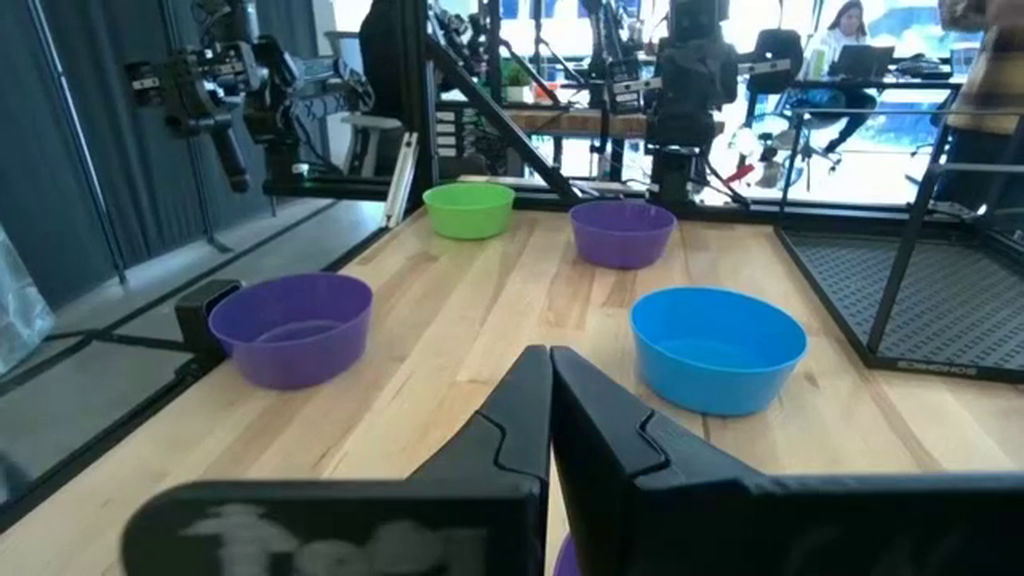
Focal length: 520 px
(1) How wide must the gripper open to fit around the bright blue bowl at column 720, row 343? I need it in inches.
Solution: 4.6
(2) What does the purple bowl at column 290, row 325 measure across? I need it in inches.
Solution: 4.0
